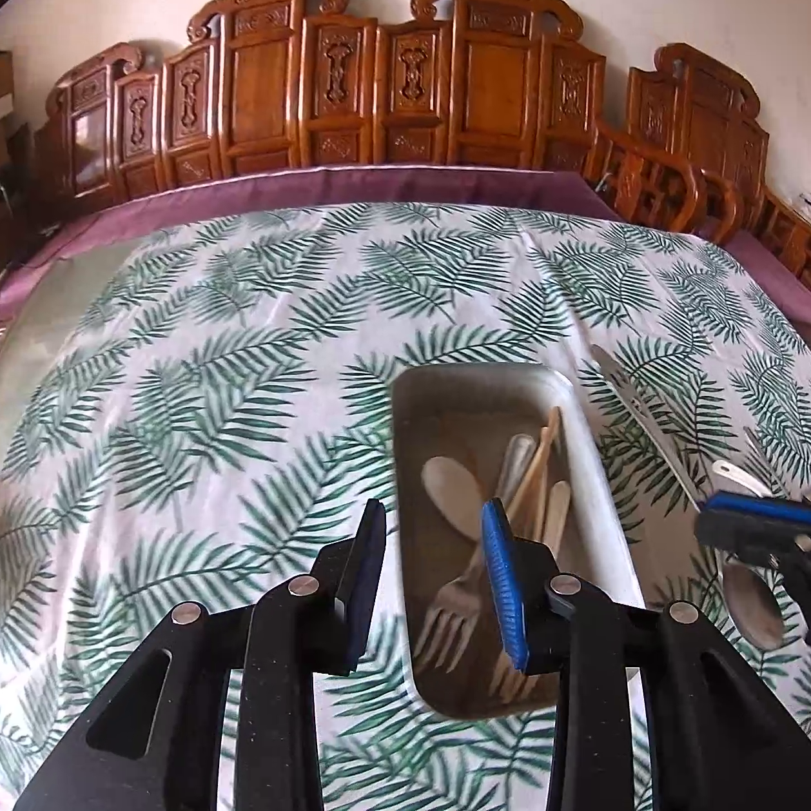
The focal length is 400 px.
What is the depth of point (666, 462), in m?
0.286
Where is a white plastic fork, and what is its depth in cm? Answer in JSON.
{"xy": [446, 610], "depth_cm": 20.3}
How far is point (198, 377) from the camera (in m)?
0.306
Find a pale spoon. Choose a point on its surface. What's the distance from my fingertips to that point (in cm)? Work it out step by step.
Where the fingertips would meet: at (434, 515), depth ~ 13.1 cm
Pale spoon: at (451, 488), depth ~ 24.1 cm
Ahead = object depth - fingertip depth = 24.1 - 13.1 = 11.0 cm
Right of the fingertips ~ 1.0 cm
Down from the fingertips ~ 1.3 cm
Total distance = sqrt(ahead**2 + right**2 + down**2) = sqrt(11.0**2 + 1.0**2 + 1.3**2) = 11.1 cm
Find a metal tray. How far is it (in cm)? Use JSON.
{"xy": [597, 488], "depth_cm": 21.7}
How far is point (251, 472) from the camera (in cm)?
25.8
